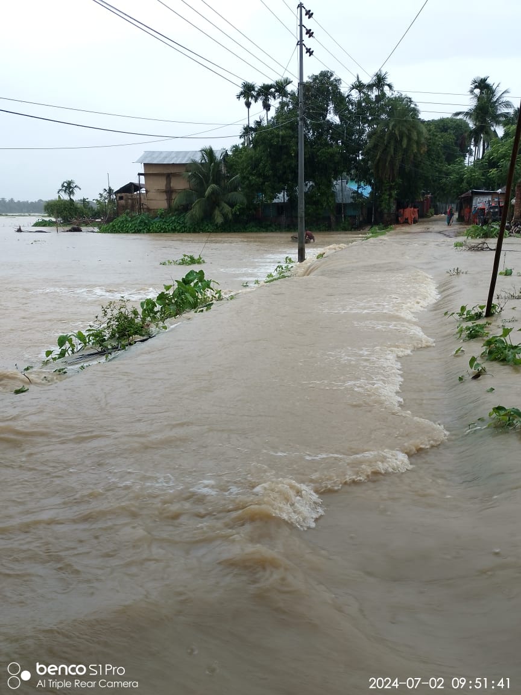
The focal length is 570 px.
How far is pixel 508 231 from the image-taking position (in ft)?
69.7

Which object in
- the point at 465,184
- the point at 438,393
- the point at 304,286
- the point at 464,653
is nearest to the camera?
the point at 464,653

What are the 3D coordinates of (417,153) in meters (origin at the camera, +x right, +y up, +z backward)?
(9.87, 12.18, -35.72)

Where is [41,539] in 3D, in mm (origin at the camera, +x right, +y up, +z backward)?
(-1239, -1086, -3213)

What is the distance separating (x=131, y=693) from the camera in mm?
2100

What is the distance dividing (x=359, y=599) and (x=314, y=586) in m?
0.22

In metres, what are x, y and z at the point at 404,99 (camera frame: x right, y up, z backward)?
(9.11, 15.65, -35.84)

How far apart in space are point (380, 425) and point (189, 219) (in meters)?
41.3

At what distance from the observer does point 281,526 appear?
3.22m

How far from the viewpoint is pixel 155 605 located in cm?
257

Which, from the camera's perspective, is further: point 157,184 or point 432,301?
point 157,184

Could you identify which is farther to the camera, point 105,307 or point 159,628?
point 105,307

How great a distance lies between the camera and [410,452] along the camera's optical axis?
4270 mm

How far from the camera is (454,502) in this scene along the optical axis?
3520 millimetres

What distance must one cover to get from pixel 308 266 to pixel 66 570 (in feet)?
51.9

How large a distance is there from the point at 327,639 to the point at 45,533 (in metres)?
1.78

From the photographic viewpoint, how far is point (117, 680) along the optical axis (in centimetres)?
217

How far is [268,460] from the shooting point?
13.5 ft

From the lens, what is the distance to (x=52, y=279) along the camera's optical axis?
18.1 m

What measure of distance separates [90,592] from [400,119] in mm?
36378

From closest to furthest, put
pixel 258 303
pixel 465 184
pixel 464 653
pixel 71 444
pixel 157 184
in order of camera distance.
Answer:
pixel 464 653 < pixel 71 444 < pixel 258 303 < pixel 465 184 < pixel 157 184

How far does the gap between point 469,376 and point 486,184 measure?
1268 inches

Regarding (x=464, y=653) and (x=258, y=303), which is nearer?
(x=464, y=653)
